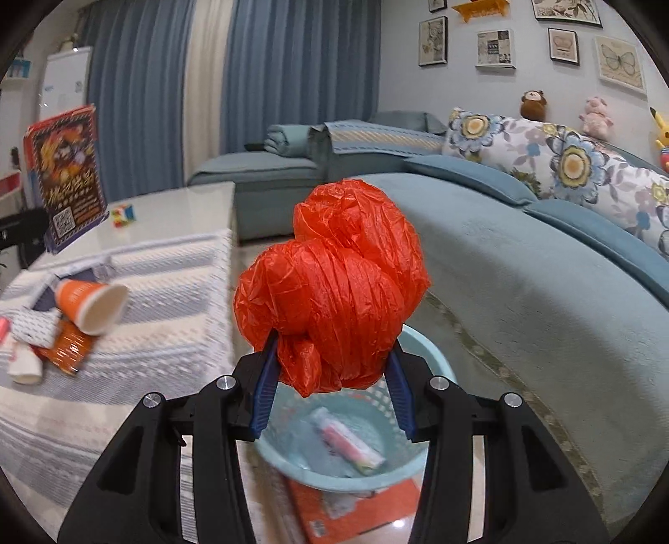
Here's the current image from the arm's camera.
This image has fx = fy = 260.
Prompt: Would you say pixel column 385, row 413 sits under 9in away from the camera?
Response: no

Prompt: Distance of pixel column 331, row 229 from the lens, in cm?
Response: I'd say 12.7cm.

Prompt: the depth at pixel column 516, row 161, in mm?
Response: About 796mm.

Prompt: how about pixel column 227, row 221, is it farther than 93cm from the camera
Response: no

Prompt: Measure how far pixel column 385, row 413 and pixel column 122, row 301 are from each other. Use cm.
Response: That's roughly 46.9cm.

